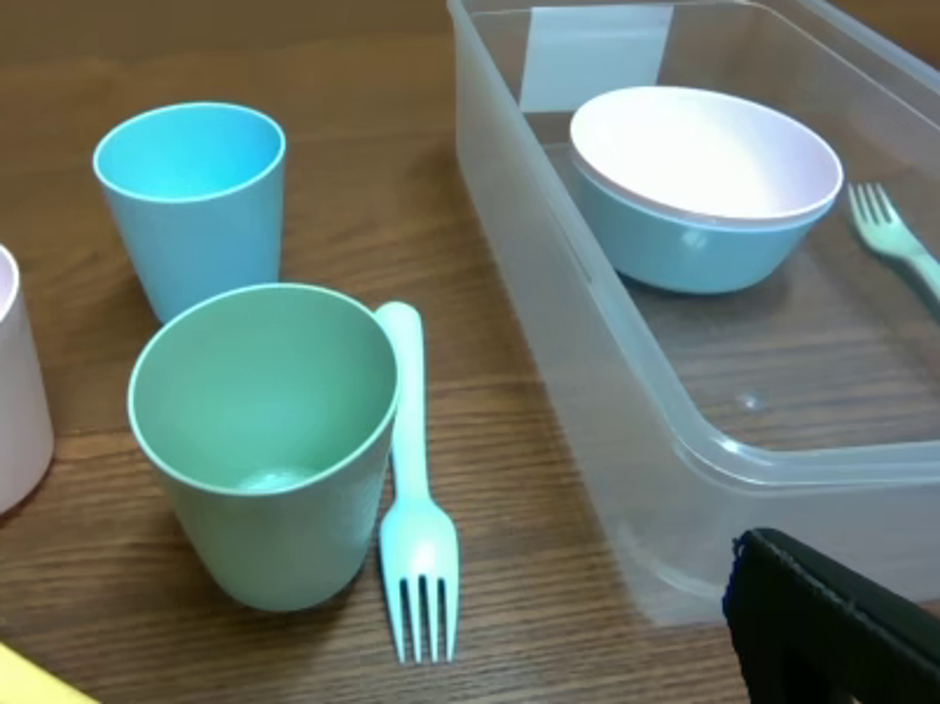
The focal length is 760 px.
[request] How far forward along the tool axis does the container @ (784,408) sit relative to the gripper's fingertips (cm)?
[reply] Roughly 18.3 cm.
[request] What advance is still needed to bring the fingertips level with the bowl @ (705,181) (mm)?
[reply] Looks like 296 mm.
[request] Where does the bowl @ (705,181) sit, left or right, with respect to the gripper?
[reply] Pretty sure it's right.
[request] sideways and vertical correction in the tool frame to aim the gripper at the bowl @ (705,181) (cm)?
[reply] The sideways and vertical offset from the gripper's axis to the bowl @ (705,181) is 17.2 cm to the right and 4.9 cm down.
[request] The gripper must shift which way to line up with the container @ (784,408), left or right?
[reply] It's right for the container @ (784,408).
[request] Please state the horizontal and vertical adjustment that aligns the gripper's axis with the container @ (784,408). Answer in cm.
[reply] The gripper should go 17.1 cm to the right and 10.7 cm down.
